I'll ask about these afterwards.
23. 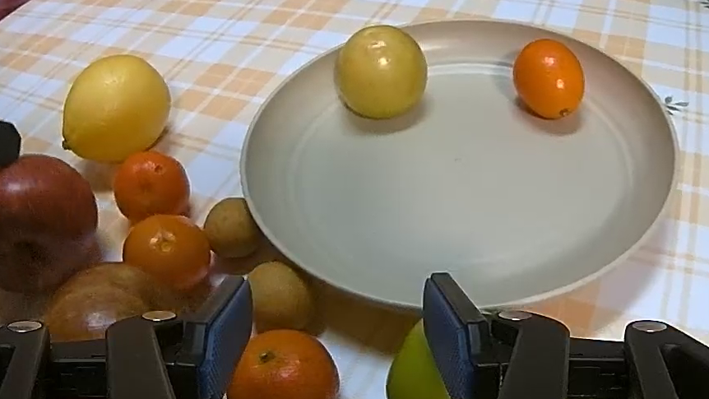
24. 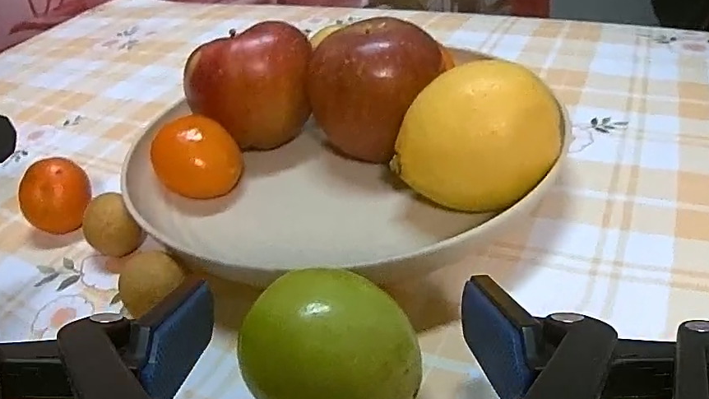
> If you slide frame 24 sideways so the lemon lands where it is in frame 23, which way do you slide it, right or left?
Left.
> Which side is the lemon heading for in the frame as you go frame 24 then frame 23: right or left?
Left.
